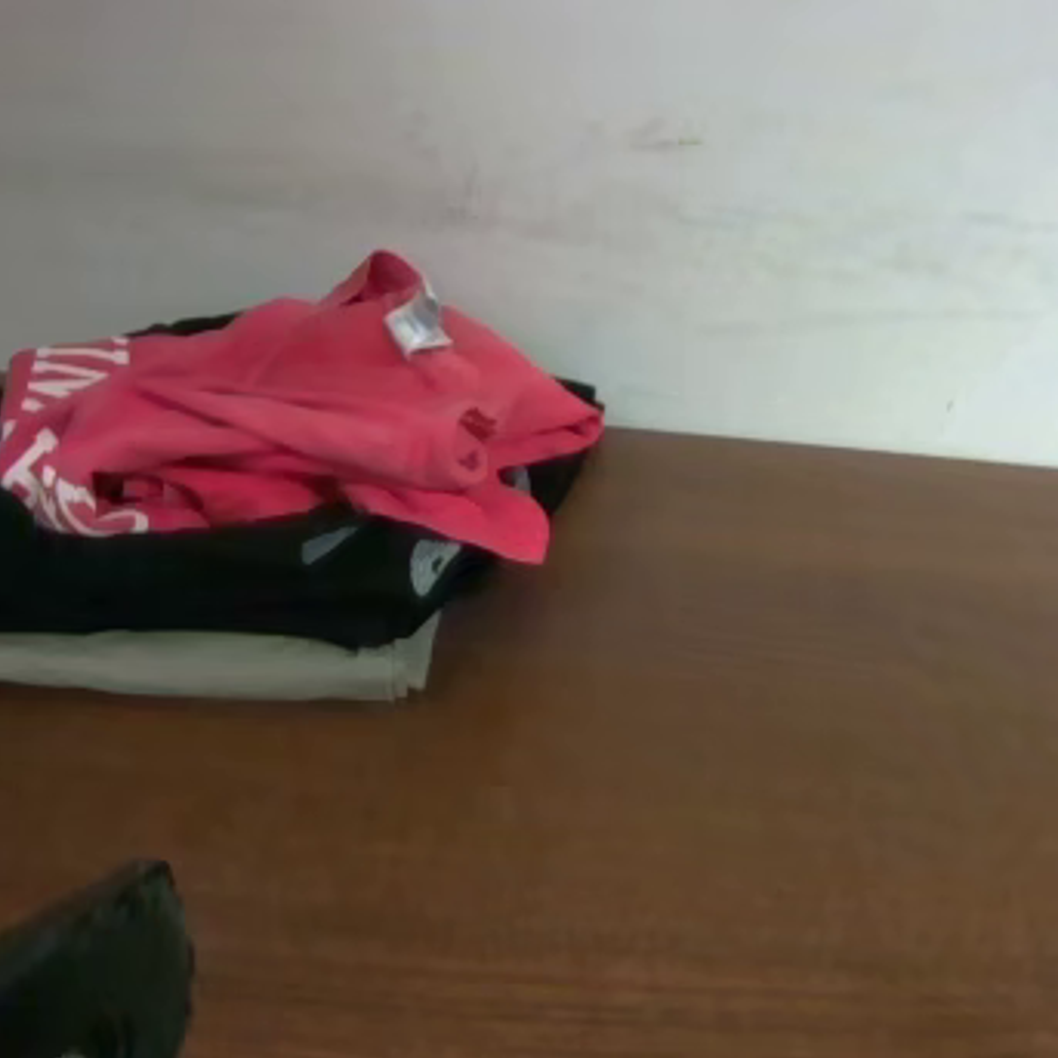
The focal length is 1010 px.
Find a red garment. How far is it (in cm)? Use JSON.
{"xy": [242, 424], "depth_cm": 39.8}
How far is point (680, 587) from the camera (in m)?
0.479
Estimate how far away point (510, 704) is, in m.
0.393
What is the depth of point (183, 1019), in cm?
9.5
